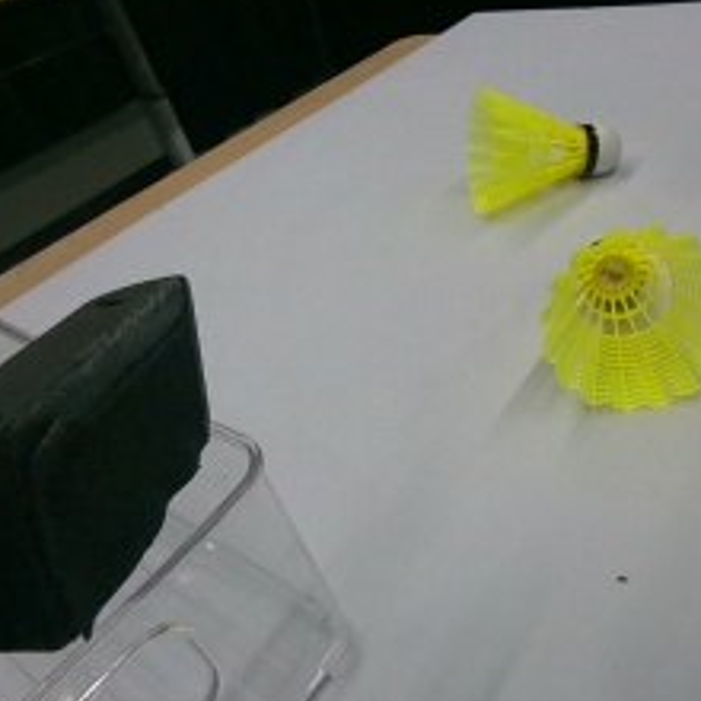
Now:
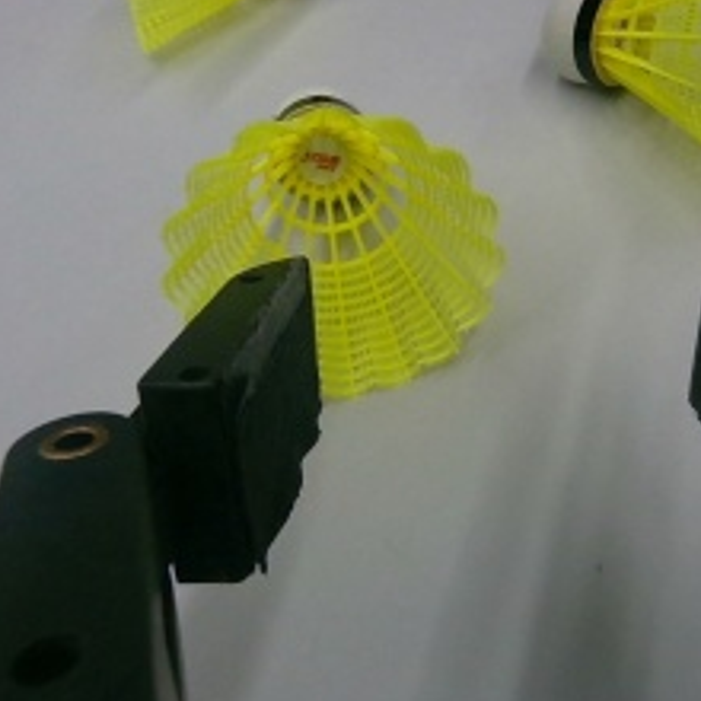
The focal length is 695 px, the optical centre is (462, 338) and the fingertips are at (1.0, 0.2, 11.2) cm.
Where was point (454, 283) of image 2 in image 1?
out of view
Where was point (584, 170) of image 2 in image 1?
out of view
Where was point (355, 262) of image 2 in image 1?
[630, 336]
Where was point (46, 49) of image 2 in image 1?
[411, 209]
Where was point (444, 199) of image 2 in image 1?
[700, 292]
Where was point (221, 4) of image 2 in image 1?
[532, 188]
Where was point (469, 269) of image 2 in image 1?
out of view
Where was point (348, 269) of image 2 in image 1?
[626, 340]
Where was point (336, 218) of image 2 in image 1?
[617, 311]
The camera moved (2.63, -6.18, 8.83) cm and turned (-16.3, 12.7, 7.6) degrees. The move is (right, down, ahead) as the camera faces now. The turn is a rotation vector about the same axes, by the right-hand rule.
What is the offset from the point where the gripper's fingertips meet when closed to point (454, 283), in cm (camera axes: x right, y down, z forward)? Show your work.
Match in image 1: out of view, so can't triangulate
Depth by eye ≈ 15.9 cm
Right of the camera = (x - centre x) · depth / focal length = (454 - 462) · 15.9 / 695 = -0.2 cm
Down from the camera = (y - centre y) · depth / focal length = (283 - 338) · 15.9 / 695 = -1.3 cm
From the fingertips = (right, down, depth) - fingertips = (-0.2, -1.3, 15.9) - (1.0, 0.2, 11.2) = (-1.2, -1.5, 4.7) cm
Between the fingers? no
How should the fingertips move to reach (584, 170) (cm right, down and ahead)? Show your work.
Match in image 1: out of view, so can't triangulate
Depth by eye ≈ 18.5 cm
Right of the camera = (x - centre x) · depth / focal length = (584 - 462) · 18.5 / 695 = 3.2 cm
Down from the camera = (y - centre y) · depth / focal length = (170 - 338) · 18.5 / 695 = -4.5 cm
From the fingertips = (right, down, depth) - fingertips = (3.2, -4.5, 18.5) - (1.0, 0.2, 11.2) = (2.2, -4.7, 7.3) cm
Between the fingers? no
